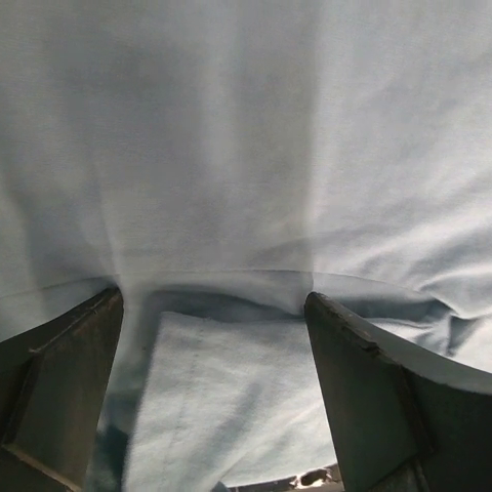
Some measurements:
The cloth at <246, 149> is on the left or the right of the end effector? right
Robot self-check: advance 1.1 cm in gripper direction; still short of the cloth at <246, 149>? yep
